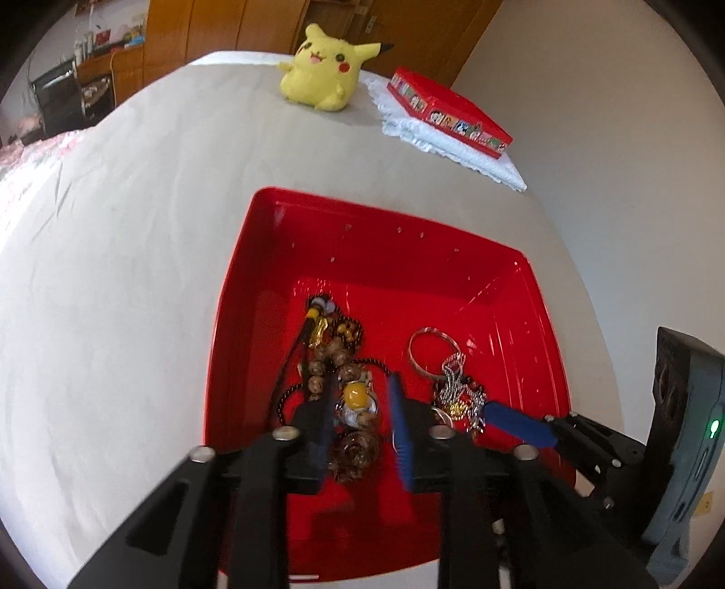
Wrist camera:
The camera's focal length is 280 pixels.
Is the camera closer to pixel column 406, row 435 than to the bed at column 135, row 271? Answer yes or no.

yes

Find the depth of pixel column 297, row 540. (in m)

0.129 meters

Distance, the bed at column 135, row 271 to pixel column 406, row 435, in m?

0.231 meters

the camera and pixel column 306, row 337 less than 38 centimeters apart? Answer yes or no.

yes

